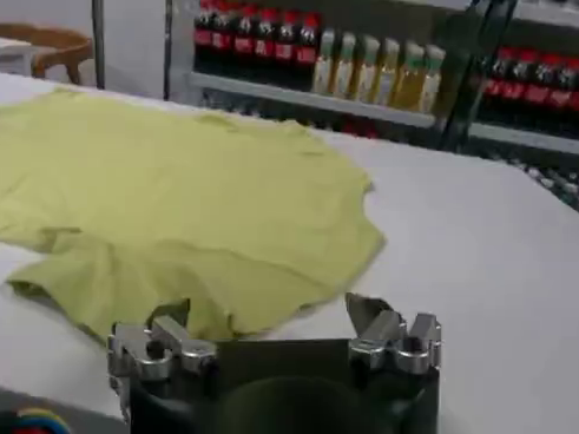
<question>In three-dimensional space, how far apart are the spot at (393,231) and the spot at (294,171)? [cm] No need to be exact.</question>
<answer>16 cm</answer>
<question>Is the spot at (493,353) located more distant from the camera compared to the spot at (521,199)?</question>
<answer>no</answer>
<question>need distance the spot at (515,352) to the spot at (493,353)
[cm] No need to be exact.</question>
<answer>2 cm</answer>
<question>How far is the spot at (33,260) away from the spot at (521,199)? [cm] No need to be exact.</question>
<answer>58 cm</answer>
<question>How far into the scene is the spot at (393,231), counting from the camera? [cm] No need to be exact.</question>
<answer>40 cm</answer>
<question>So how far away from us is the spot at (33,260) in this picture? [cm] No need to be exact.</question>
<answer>26 cm</answer>
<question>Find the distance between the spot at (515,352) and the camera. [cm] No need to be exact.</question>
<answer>27 cm</answer>
